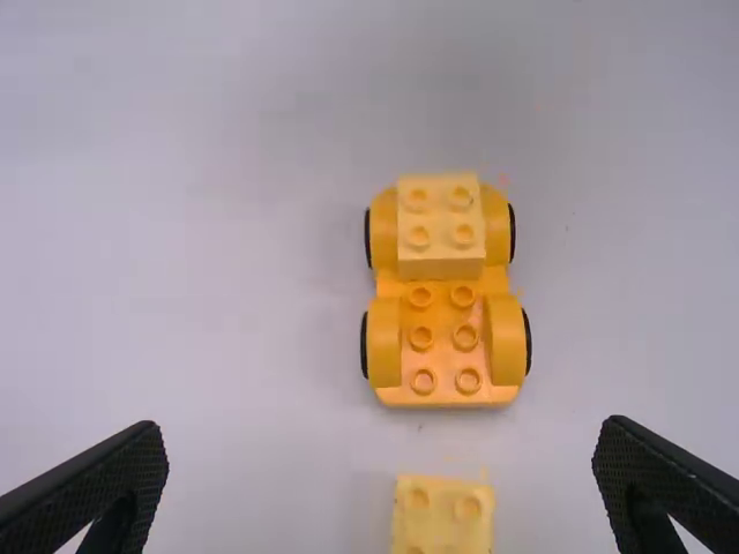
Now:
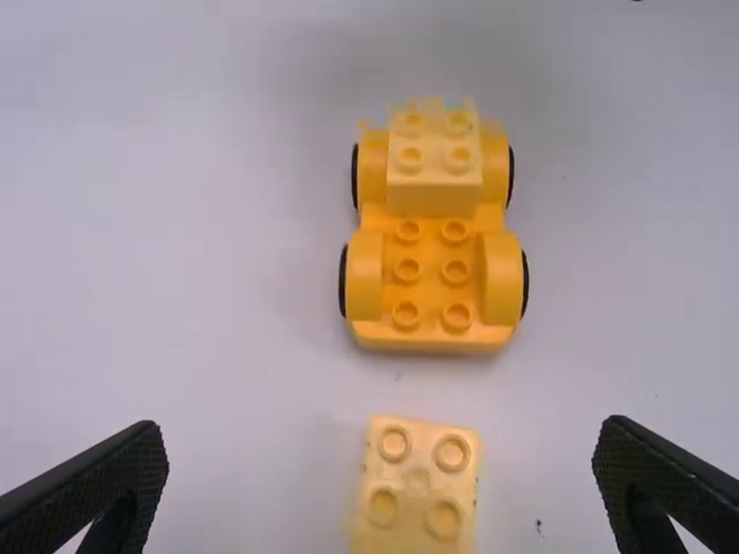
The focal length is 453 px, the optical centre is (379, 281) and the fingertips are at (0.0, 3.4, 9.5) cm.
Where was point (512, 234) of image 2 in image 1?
[514, 299]
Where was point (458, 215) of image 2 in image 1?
[465, 279]
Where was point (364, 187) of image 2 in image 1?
[377, 254]
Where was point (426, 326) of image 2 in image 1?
[442, 389]
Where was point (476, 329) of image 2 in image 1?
[486, 389]
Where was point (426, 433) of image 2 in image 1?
[447, 493]
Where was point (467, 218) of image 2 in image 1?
[473, 280]
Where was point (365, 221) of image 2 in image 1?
[380, 287]
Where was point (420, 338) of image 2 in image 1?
[437, 401]
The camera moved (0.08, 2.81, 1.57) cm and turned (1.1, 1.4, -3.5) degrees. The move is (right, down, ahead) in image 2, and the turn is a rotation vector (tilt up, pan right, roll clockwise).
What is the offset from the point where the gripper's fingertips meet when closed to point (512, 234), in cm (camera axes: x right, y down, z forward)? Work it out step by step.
Same point in image 1: (514, 299)
Lens distortion: small
Without the rotation = (514, 299) rotated by (-1.1, -1.4, 3.5) degrees = (501, 315)
Parallax in y = 315 - 234 = 81 px
Pixels from centre = 315 - 281 = 34 px
Depth = (focal length * move down - pixels from centre * move ahead) / parallax = (453 * 2.81 - 34 * 1.57) / 81 = (1272.93 - 53.38) / 81 = 1219.55 / 81 = 15.1 cm
Right of the camera = (x - centre x) * depth / focal length = (512 - 379) * 15.1 / 453 = 4.4 cm
Down from the camera = (y - centre y) * depth / focal length = (234 - 281) * 15.1 / 453 = -1.6 cm
Offset = (right, down, depth) - fingertips = (4.4, -1.6, 15.1) - (0.0, 3.4, 9.5) = (4.4, -5.0, 5.6) cm
Between the fingers? no
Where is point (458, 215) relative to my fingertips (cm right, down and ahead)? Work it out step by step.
Same point in image 1: (465, 279)
Lens distortion: small
Without the rotation = (465, 279) rotated by (-1.1, -1.4, 3.5) degrees = (453, 293)
Parallax in y = 293 - 215 = 78 px
Pixels from centre = 293 - 281 = 12 px
Depth = (focal length * move down - pixels from centre * move ahead) / parallax = (453 * 2.81 - 12 * 1.57) / 78 = (1272.93 - 18.84) / 78 = 1254.09 / 78 = 16.1 cm
Right of the camera = (x - centre x) * depth / focal length = (458 - 379) * 16.1 / 453 = 2.8 cm
Down from the camera = (y - centre y) * depth / focal length = (215 - 281) * 16.1 / 453 = -2.3 cm
Offset = (right, down, depth) - fingertips = (2.8, -2.3, 16.1) - (0.0, 3.4, 9.5) = (2.8, -5.7, 6.6) cm
Between the fingers? no
